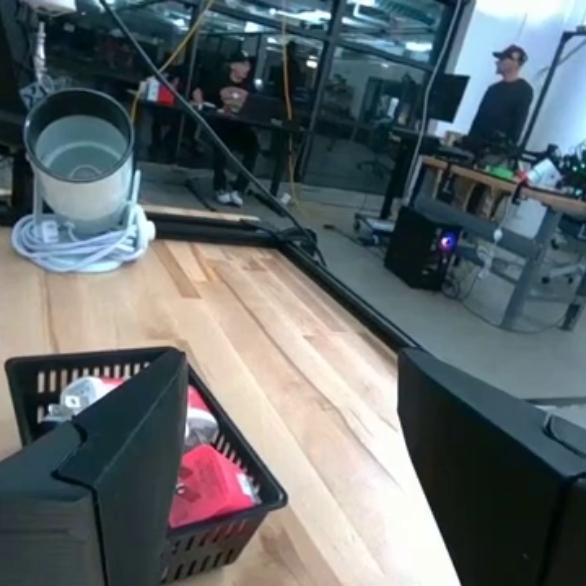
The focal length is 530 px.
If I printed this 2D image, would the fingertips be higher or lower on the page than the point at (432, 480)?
higher
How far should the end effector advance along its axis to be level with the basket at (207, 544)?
about 99 mm
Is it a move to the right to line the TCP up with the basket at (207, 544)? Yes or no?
no
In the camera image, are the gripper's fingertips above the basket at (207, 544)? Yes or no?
yes
